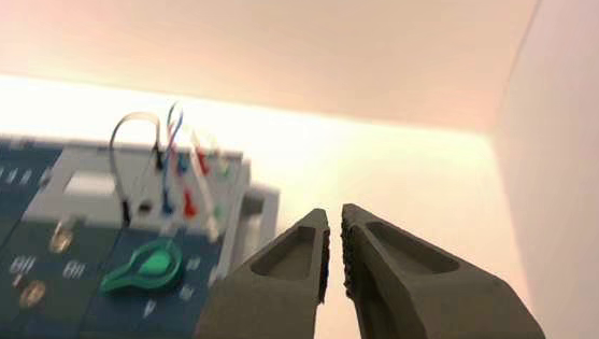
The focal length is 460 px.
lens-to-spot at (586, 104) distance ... 439 millimeters
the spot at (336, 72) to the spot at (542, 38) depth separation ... 115 millimeters
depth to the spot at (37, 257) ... 420 millimeters
